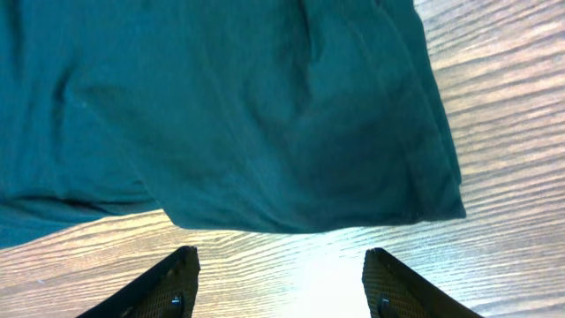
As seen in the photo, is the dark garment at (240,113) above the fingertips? Yes
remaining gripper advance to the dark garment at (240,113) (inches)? 4.8 in
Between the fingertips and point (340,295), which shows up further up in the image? The fingertips
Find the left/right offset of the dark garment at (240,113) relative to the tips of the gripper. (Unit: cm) Left by 2.8 cm
